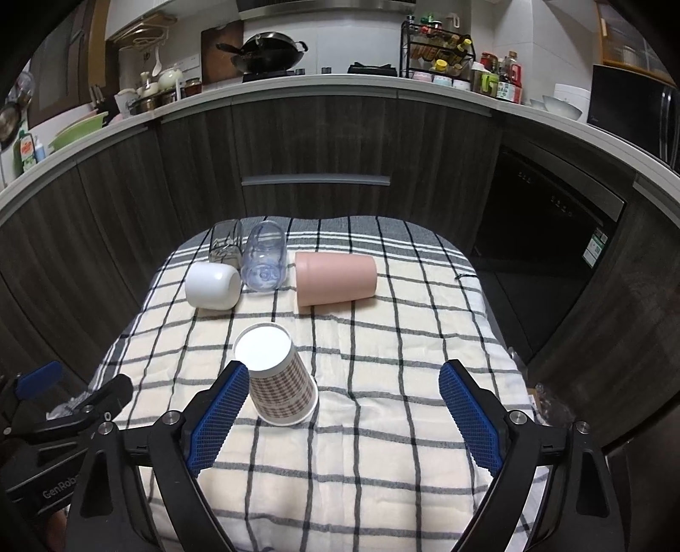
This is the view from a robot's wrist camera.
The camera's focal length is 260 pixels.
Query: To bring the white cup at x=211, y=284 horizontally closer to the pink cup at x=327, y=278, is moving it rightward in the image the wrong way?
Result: No.
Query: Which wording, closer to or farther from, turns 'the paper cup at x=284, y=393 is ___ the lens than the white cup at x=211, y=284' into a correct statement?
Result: Closer to.
